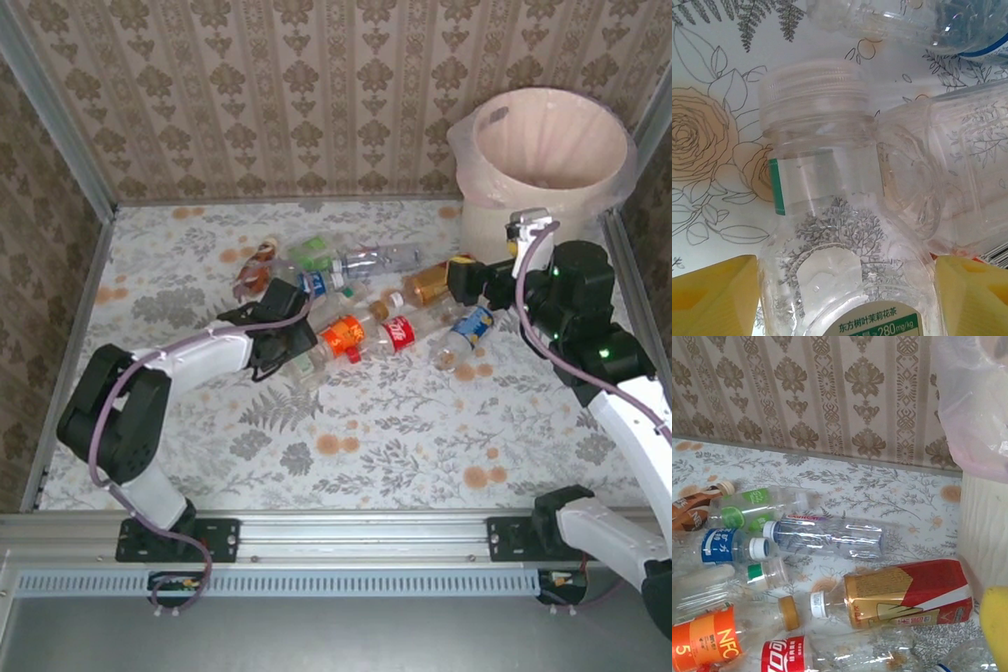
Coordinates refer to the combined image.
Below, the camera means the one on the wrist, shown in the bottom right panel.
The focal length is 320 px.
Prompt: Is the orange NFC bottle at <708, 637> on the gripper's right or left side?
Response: left

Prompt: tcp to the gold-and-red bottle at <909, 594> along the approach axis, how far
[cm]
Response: 19.8 centimetres

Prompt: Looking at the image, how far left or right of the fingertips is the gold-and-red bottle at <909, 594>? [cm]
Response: right 10.3 centimetres

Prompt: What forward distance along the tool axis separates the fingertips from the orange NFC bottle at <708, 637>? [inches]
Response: 7.3 inches

